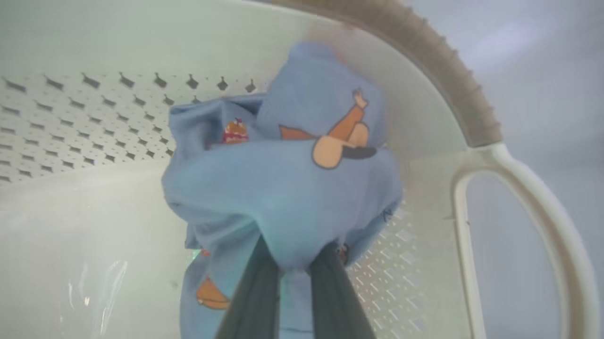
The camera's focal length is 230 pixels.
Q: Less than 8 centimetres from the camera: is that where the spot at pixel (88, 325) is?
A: No
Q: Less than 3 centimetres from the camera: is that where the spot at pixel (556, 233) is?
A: No
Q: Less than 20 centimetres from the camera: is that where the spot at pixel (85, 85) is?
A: Yes
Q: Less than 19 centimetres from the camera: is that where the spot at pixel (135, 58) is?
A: Yes
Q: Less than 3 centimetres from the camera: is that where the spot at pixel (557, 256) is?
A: No
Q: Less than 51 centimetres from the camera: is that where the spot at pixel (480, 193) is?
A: Yes
